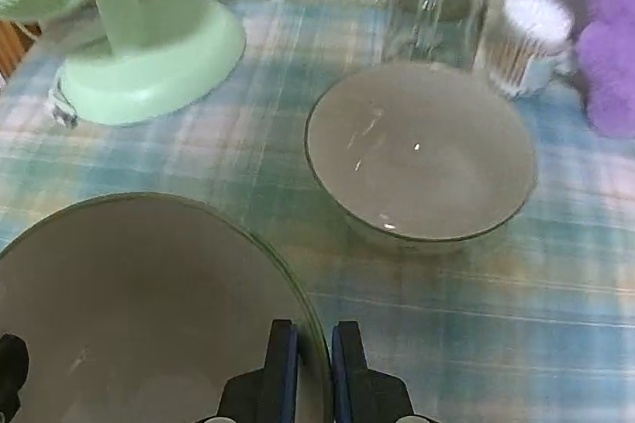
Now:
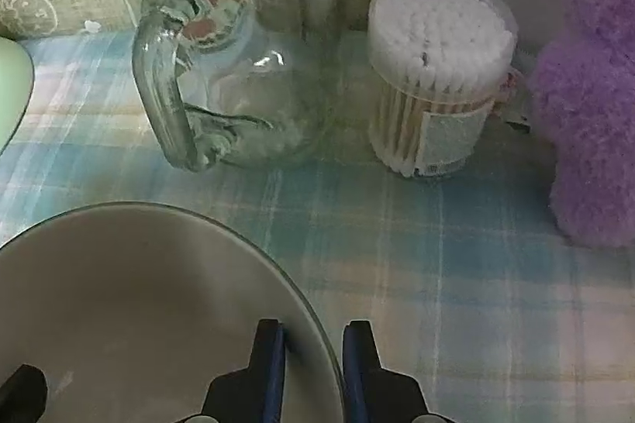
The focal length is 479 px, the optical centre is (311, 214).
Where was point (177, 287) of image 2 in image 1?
[438, 114]
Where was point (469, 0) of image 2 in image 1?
[548, 4]
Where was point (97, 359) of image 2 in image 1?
[381, 160]
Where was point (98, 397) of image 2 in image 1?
[378, 183]
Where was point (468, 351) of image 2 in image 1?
[558, 178]
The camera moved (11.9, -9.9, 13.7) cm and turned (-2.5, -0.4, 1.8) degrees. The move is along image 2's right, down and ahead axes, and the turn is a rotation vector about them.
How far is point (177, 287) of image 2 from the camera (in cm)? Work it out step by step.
Match in image 1: (438, 114)
Lens distortion: small
With the camera's turn undone = (438, 114) rotated by (2.5, 0.4, -1.8) degrees = (439, 88)
Disparity in x = 439 - 177 = 262 px
Pixels from centre = 439 - 311 = 128 px
Depth = (focal length * move right - pixels from centre * move ahead) / disparity = (479 * 11.9 - 128 * 13.7) / 262 = (5700.1 - 1753.6) / 262 = 3946.5 / 262 = 15.1 cm
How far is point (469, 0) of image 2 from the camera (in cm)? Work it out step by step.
Match in image 1: (548, 4)
Lens distortion: too large to triangulate
Depth: about 16.9 cm
